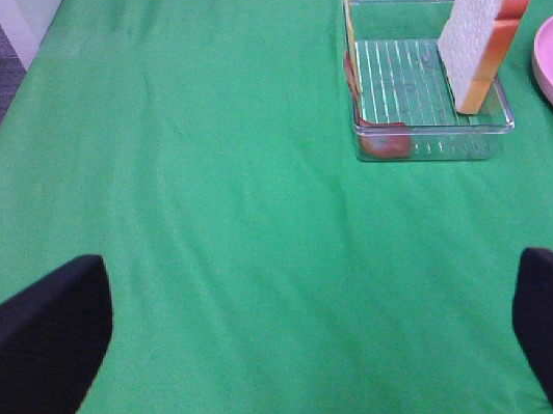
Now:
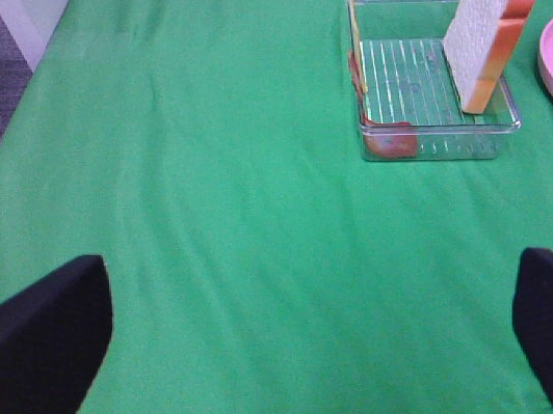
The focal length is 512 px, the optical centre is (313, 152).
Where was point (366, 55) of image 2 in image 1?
[361, 55]
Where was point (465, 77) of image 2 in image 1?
[459, 78]
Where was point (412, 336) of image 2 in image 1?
[405, 337]
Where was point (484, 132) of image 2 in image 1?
[479, 132]
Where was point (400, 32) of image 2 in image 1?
[395, 33]
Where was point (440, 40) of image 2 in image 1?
[435, 41]
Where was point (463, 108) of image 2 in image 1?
[457, 108]
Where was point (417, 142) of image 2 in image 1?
[411, 142]
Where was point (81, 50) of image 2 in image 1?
[75, 49]
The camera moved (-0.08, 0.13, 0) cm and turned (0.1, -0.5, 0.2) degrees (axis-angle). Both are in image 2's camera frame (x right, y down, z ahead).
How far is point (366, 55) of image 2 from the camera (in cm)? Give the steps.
In image 1: (361, 55)
Lens distortion: small
With the camera's turn undone = (361, 55) rotated by (-0.1, 0.5, -0.2) degrees = (365, 56)
Parallax in x = 365 - 366 = -1 px, too small to triangulate
Depth by eye ≈ 55.2 cm
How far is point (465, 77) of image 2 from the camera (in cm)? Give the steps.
In image 1: (459, 78)
Lens distortion: small
With the camera's turn undone = (459, 78) rotated by (-0.1, 0.5, -0.2) degrees = (464, 78)
Parallax in x = 464 - 465 = -1 px, too small to triangulate
Depth by eye ≈ 48.6 cm
